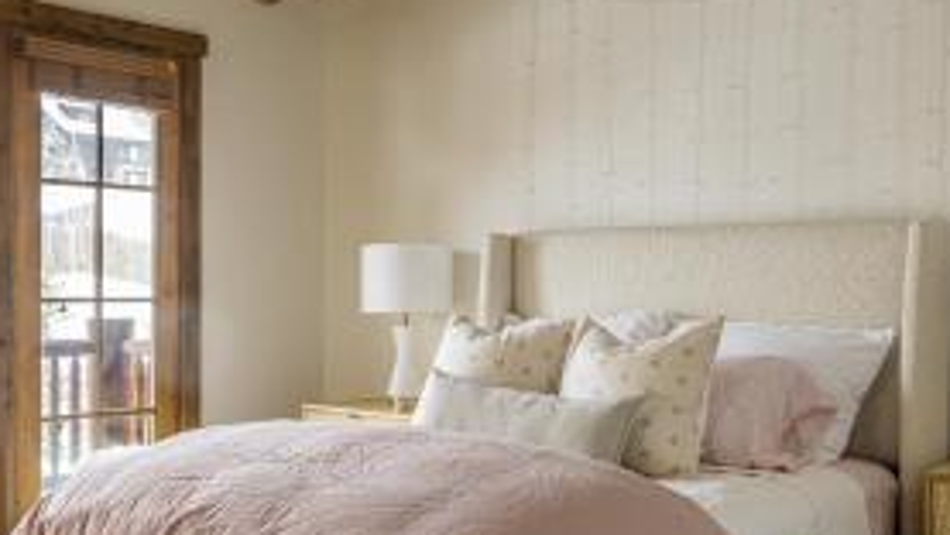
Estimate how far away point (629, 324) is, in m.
3.939
